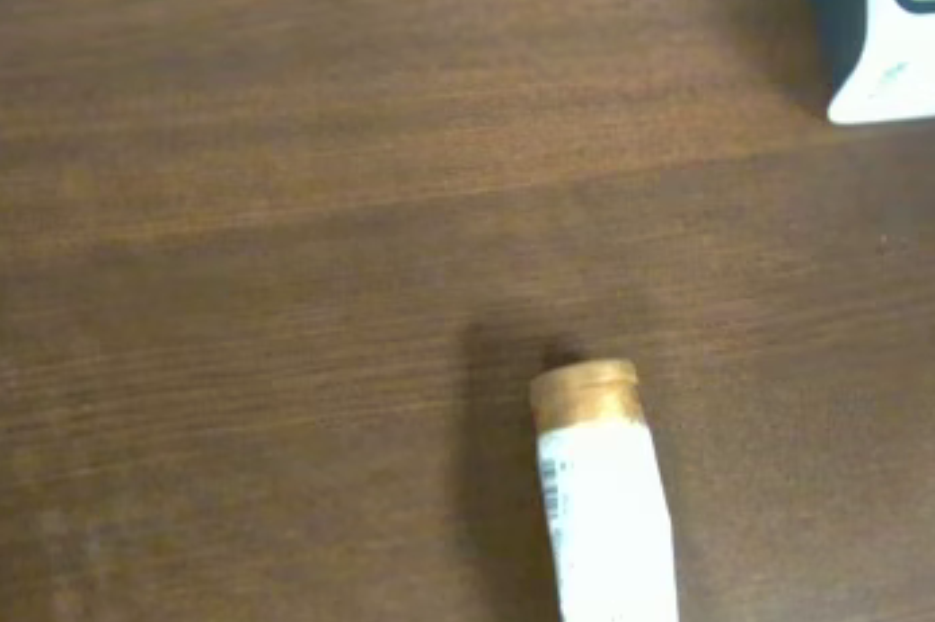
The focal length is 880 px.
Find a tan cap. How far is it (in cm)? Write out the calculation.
Position in the image: (580, 394)
Edges: (531, 400), (633, 389)
Size in the image = sqrt((633 - 531)**2 + (400 - 389)**2) = 103 px
Real size ~ 4.5 cm
Depth = focal length * real size / size in the image = 880 * 4.5 / 103 = 38.4 cm
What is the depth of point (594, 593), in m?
0.366
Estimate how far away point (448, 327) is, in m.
0.424
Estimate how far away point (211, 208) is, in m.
0.424
